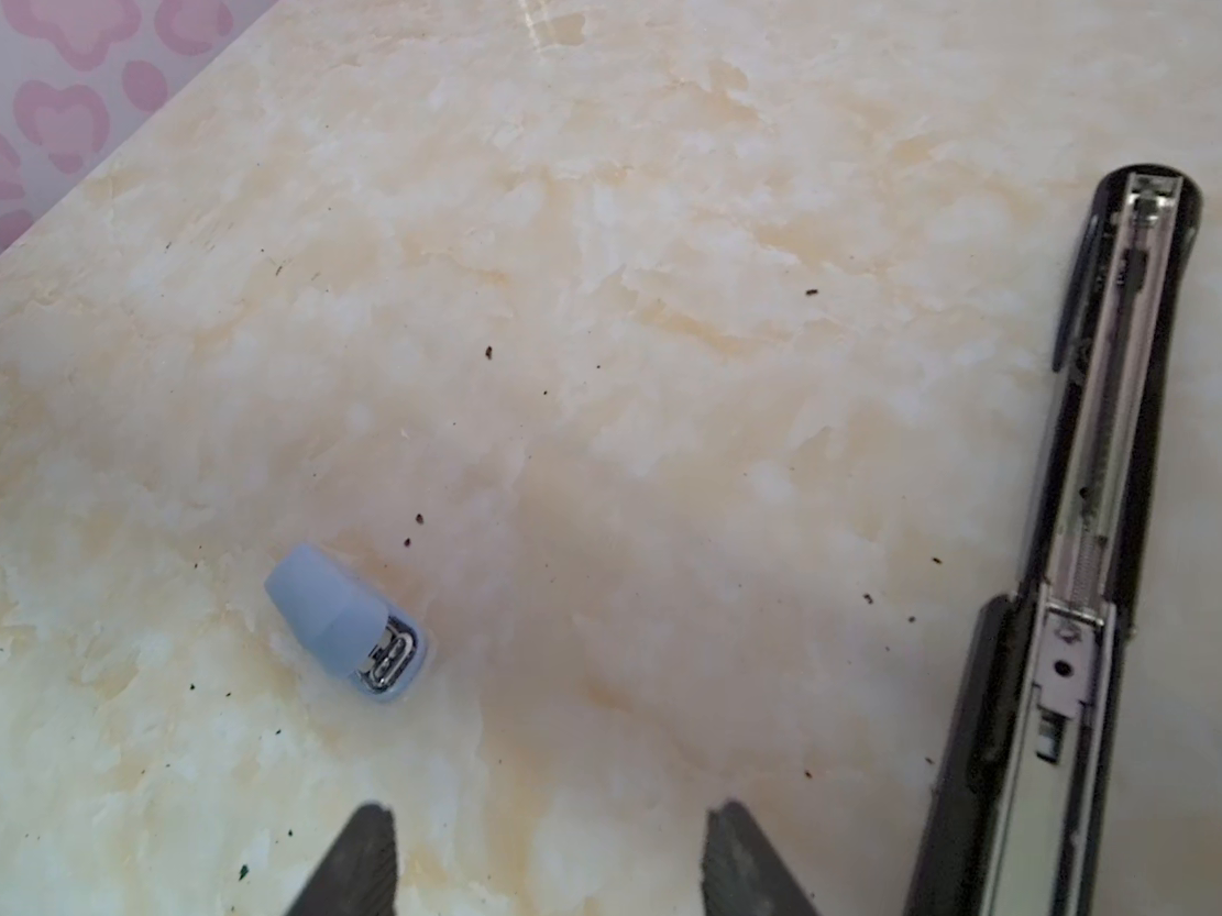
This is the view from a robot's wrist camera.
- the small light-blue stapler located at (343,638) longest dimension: 2.3 inches
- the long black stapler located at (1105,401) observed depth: 7.9 inches
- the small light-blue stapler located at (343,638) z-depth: 9.0 inches
